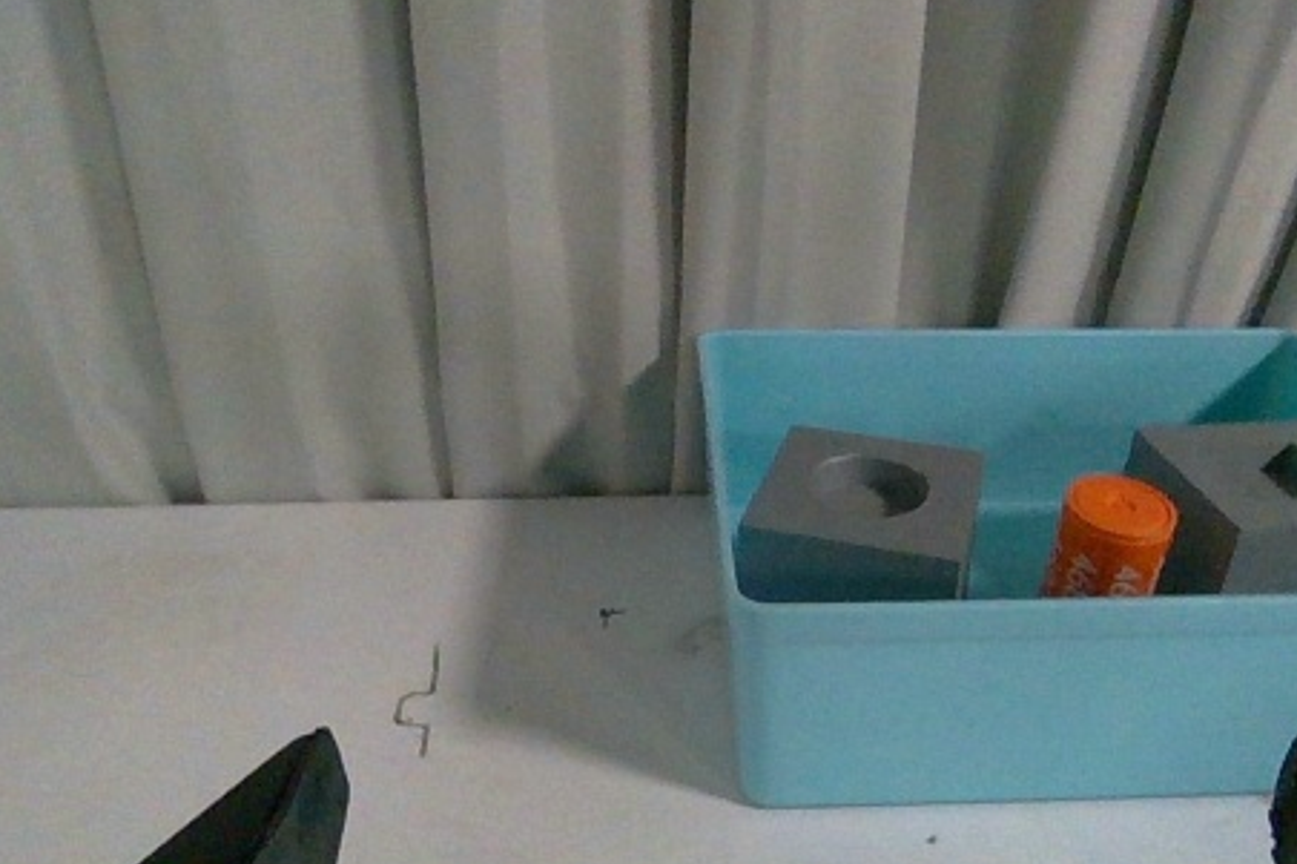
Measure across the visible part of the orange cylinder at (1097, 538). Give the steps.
Actual size ~ 4.1 cm
Endpoints: (1060, 529), (1166, 556)
Size in pixels = sqrt((1166 - 1060)**2 + (556 - 529)**2) = 109 px
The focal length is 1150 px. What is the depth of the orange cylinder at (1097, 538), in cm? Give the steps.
Distance from the camera = focal length * actual size / size in pixels = 1150 * 4.1 / 109 = 43.3 cm
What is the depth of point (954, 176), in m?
0.560
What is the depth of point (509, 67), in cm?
49.4
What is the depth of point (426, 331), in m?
0.578
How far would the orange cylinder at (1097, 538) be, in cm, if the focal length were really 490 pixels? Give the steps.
Distance from the camera = focal length * actual size / size in pixels = 490 * 4.1 / 109 = 18.4 cm
